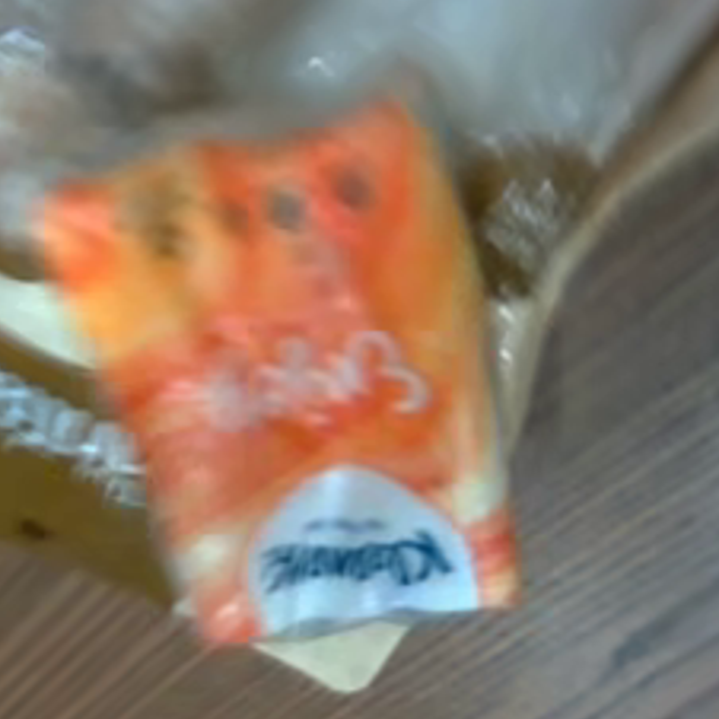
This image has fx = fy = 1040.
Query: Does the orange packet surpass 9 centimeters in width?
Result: nope
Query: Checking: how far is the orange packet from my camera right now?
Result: The orange packet sits about 13.2 centimeters away.
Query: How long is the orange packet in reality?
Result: I'd say 7.2 centimeters.
